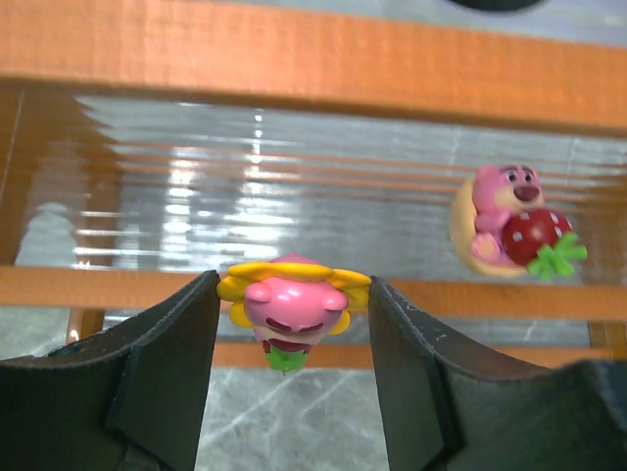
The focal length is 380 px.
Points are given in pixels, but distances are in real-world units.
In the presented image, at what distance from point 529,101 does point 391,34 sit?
0.035 metres

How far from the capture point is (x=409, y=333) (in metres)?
0.089

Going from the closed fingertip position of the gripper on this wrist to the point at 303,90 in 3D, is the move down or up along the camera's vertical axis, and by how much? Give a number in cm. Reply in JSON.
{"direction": "up", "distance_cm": 4.8}

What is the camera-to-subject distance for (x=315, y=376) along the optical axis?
0.347 meters

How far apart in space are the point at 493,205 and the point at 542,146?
22.3 cm

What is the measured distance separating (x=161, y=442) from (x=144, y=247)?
0.950ft

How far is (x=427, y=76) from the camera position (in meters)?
0.084

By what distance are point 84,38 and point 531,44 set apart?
9.7 centimetres

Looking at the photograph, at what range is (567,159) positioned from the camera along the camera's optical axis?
1.215ft

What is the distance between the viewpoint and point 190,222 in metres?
0.355

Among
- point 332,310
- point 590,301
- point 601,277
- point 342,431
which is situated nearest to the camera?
point 332,310

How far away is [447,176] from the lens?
379mm

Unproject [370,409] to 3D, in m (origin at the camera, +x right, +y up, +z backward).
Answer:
(0.053, -0.155, -0.346)

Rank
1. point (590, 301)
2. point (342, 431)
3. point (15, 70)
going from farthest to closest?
1. point (342, 431)
2. point (590, 301)
3. point (15, 70)

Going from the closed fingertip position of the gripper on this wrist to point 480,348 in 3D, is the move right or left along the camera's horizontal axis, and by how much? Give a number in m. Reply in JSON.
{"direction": "right", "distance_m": 0.041}

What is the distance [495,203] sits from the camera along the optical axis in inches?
7.81

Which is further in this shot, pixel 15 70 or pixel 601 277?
pixel 601 277

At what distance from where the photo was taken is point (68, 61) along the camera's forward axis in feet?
0.246

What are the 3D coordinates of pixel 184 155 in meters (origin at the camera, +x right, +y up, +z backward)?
(-0.115, 0.074, -0.345)

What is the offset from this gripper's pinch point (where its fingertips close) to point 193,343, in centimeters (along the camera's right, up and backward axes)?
(-2.7, -1.2, 4.3)

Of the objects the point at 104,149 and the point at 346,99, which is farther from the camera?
the point at 104,149

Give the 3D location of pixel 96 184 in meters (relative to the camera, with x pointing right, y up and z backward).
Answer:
(-0.178, 0.044, -0.314)

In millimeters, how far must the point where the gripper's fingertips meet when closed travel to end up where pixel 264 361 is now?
197

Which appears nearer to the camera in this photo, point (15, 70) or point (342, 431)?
point (15, 70)

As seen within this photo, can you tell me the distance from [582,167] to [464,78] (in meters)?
0.365

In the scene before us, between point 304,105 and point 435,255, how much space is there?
32.5 centimetres

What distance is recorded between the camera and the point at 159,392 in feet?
0.273
